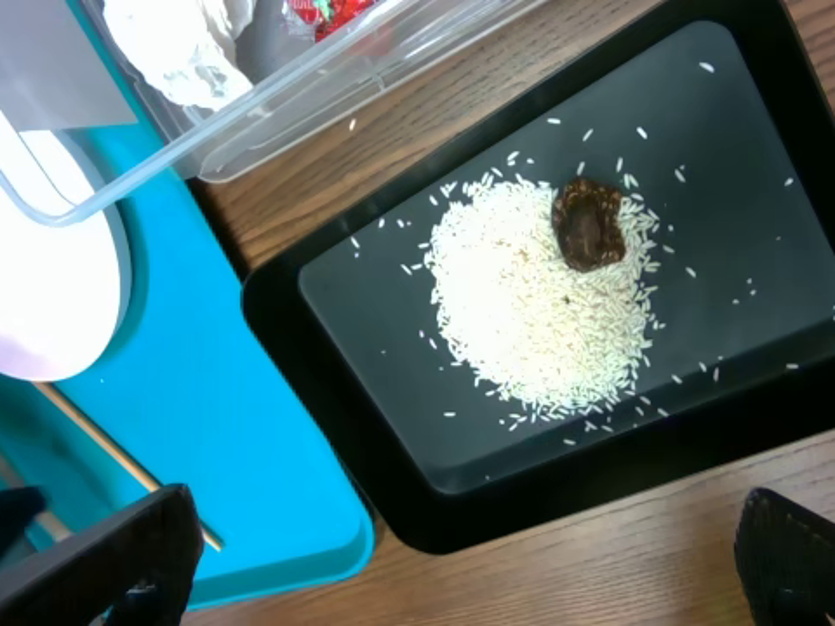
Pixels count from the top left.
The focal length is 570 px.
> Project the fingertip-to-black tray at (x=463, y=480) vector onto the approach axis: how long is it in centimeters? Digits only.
19.7
